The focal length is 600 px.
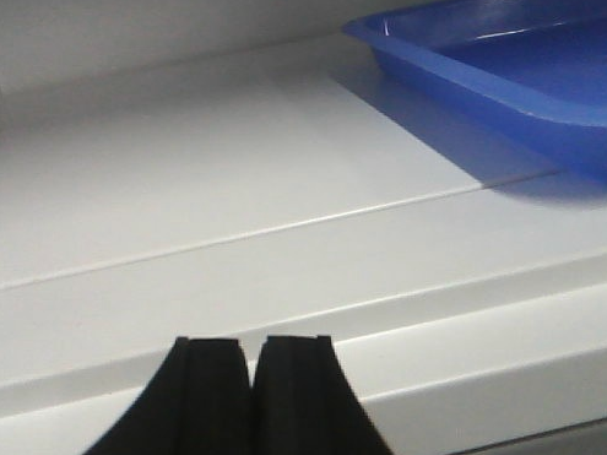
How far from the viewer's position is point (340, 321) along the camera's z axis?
0.533ft

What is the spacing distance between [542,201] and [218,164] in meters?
0.141

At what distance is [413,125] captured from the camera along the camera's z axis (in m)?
0.286

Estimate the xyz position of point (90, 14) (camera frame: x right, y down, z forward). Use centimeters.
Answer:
(-17.7, -17.7, 49.0)

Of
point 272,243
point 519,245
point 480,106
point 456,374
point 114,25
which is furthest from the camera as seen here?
point 114,25

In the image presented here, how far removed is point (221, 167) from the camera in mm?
278

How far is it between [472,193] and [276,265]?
76 mm

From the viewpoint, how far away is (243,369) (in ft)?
0.326

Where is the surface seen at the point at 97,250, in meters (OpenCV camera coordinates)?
(-0.075, 0.009, 0.216)

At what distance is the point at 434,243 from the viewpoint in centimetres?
19.1

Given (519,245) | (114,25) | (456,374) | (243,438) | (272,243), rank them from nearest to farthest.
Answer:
(243,438) < (456,374) < (519,245) < (272,243) < (114,25)

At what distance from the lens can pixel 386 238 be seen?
0.198 m

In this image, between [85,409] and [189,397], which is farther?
[85,409]

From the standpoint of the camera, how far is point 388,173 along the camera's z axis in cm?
24.3

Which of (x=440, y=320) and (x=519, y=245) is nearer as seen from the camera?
(x=440, y=320)

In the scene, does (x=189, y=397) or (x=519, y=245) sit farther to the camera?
(x=519, y=245)

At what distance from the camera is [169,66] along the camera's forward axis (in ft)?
1.666

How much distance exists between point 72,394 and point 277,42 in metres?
0.440

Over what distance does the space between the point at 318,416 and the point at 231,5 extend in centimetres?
48.2

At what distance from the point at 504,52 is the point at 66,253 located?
0.934 ft

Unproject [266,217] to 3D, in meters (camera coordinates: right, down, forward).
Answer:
(-0.013, -0.004, 0.223)

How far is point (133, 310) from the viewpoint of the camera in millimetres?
177

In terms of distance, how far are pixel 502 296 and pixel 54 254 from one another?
0.154 m
